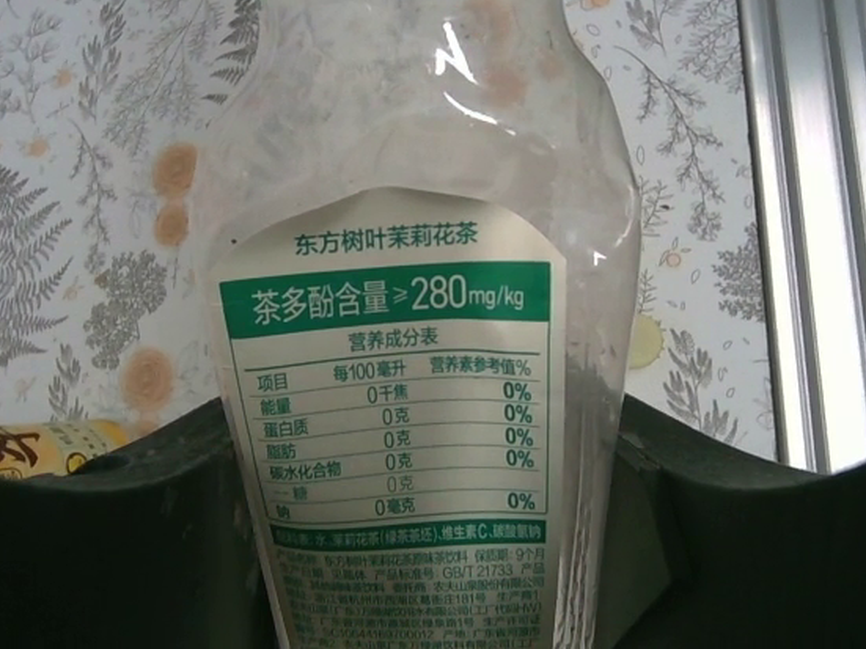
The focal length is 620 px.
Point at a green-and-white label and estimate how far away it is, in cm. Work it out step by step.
Location: (393, 315)
Opposite edges: (234, 418), (563, 418)
Apparent size = 563 - 234 = 329 px
Physical size ≈ 4.2 cm
Distance = focal length × physical size / apparent size = 620 × 4.2 / 329 = 7.9 cm
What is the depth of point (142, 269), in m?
0.427
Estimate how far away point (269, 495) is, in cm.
8.1
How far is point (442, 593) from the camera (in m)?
0.084
